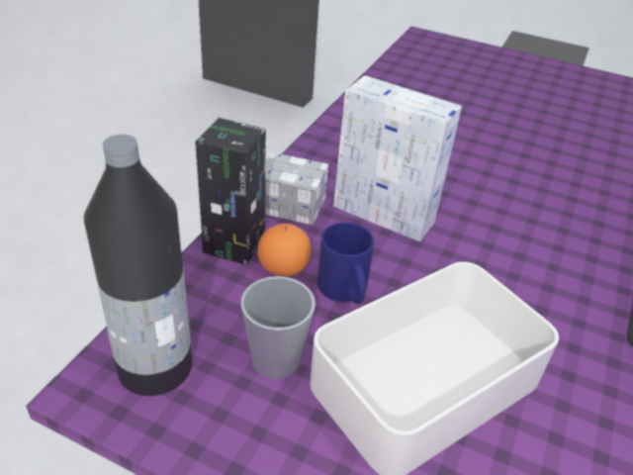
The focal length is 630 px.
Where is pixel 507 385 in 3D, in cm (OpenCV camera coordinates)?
(21.2, 16.4, 69.4)

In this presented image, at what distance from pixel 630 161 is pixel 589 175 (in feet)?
0.370

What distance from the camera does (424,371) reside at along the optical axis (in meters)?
0.770

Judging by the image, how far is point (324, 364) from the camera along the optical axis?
684 millimetres

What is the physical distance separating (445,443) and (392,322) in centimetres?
16.9

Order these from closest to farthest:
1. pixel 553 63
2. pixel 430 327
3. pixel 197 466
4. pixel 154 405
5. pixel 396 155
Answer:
pixel 197 466
pixel 154 405
pixel 430 327
pixel 396 155
pixel 553 63

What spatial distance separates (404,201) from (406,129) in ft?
0.391

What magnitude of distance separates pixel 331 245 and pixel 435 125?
0.217m

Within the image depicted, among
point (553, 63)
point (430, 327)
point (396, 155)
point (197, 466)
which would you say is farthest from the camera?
point (553, 63)

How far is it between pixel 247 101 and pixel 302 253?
2.079 metres

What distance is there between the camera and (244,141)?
0.801 m

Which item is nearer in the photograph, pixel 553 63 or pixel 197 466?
pixel 197 466

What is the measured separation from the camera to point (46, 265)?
6.303ft

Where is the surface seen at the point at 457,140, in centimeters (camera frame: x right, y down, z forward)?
(27.3, -18.9, 121.4)

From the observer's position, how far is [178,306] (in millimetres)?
664

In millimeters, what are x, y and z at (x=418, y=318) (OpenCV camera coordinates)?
(136, 107, 833)

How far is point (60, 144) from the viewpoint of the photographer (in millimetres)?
2442

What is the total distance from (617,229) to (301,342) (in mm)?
611

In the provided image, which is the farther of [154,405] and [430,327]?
[430,327]

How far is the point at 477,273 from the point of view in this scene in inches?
31.96

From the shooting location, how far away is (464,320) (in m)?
0.841

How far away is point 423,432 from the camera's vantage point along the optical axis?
625 mm
